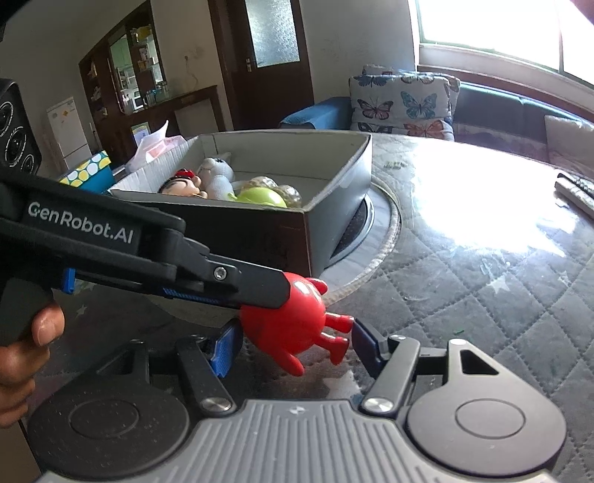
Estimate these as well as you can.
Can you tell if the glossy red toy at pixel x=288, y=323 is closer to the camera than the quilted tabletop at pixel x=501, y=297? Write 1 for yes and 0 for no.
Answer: 1
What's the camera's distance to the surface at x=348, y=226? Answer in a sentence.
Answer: That's 0.280 m.
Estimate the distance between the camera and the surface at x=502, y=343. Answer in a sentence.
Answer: I'd say 0.146 m.
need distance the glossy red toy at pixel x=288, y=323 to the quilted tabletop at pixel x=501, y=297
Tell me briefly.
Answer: Best guess: 0.175 m.
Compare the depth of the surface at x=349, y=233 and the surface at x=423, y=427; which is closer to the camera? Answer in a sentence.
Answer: The closer one is the surface at x=423, y=427.
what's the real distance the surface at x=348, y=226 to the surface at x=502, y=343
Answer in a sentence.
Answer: They're about 0.186 m apart.
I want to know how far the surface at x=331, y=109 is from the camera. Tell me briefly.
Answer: Looks like 1.363 m.
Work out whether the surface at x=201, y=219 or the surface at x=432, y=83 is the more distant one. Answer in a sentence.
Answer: That's the surface at x=432, y=83.
